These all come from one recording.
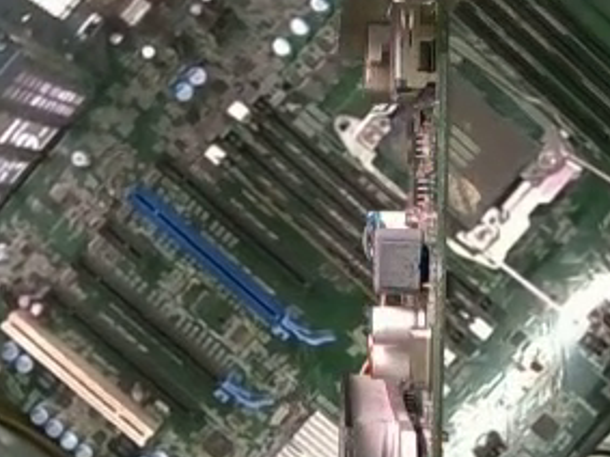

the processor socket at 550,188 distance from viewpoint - 15.3 inches
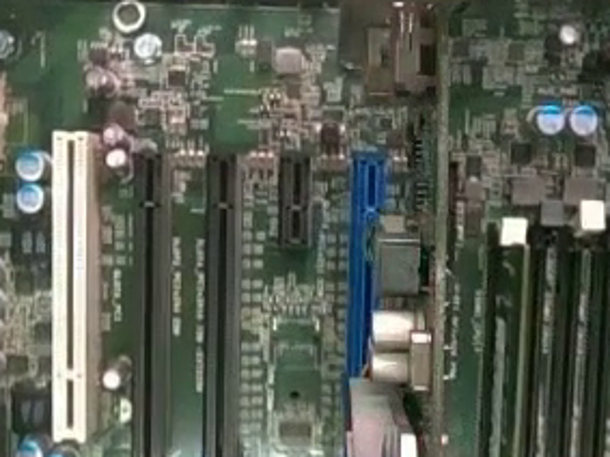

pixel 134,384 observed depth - 9.7 inches
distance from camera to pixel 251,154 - 9.7 inches
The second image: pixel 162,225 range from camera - 9.6 inches
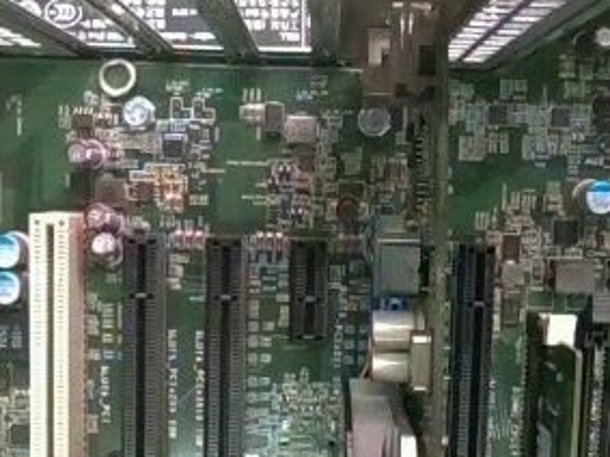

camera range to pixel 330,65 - 8.3 inches
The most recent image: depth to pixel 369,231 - 8.4 inches
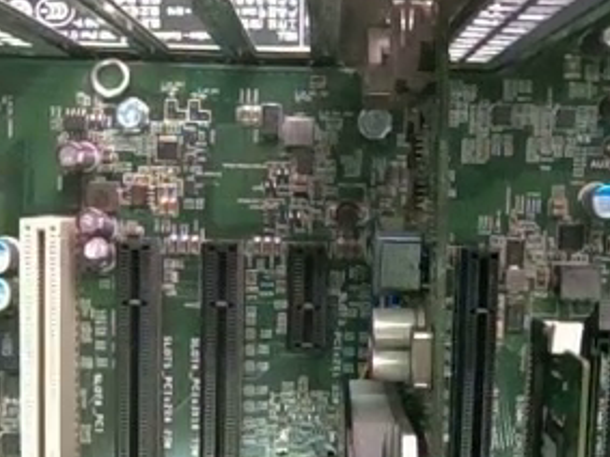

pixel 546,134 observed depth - 8.1 inches
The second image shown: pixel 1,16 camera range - 9.6 inches
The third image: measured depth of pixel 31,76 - 8.4 inches
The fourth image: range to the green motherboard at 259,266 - 8.2 inches
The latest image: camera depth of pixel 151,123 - 8.2 inches
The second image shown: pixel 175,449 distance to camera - 9.8 inches
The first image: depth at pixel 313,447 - 15.7 inches
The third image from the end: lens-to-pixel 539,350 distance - 9.7 inches
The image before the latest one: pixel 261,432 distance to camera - 8.5 inches
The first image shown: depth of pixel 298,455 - 15.7 inches
